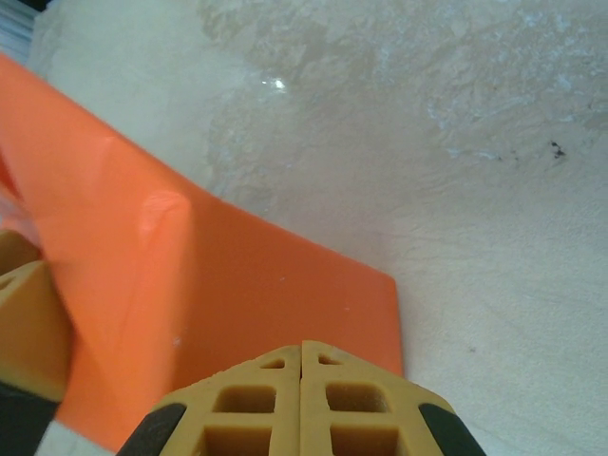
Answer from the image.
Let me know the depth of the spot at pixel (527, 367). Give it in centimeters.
17.5cm

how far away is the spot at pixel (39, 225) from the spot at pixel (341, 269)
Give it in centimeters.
11.3cm

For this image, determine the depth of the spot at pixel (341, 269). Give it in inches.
6.5in

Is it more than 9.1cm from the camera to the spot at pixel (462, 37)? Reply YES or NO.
YES

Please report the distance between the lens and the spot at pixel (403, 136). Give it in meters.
0.226m

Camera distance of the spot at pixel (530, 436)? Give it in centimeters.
17.0cm

